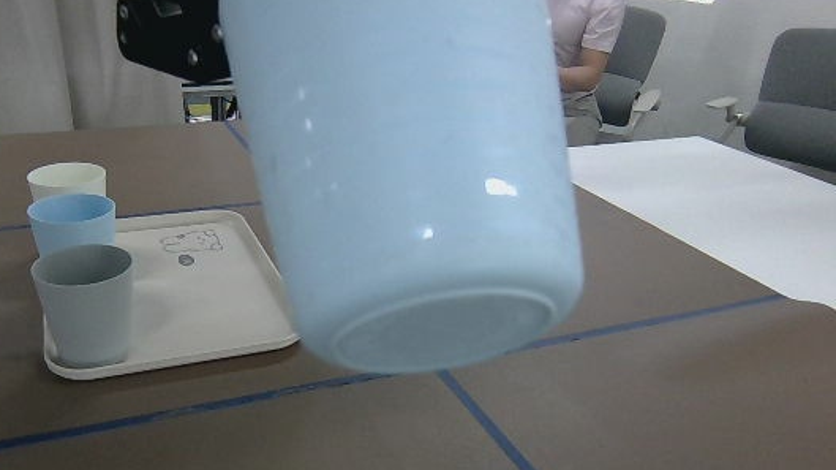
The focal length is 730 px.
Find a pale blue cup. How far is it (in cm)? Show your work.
Position in the image: (68, 220)
Endpoints: (32, 228), (114, 213)
Apparent size = sqrt((114 - 32)**2 + (228 - 213)**2) = 83 px
Real size ~ 7.3 cm
Distance from the camera = focal length * real size / apparent size = 730 * 7.3 / 83 = 64.2 cm
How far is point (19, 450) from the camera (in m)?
0.507
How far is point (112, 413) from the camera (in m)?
0.546
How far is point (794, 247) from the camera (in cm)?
111.6
